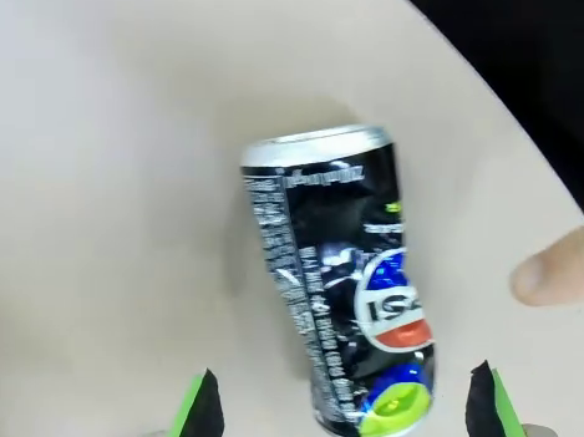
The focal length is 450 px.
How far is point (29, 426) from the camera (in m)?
0.170
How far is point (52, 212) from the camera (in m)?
0.150
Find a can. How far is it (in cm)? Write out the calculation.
Location: (345, 296)
Edge pixels: (283, 298), (404, 273)
Apparent size = √((404 − 283)² + (298 − 273)²) = 124 px
True size ≈ 4.1 cm
Distance = focal length × true size / apparent size = 450 × 4.1 / 124 = 14.9 cm
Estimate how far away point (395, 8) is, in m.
0.163
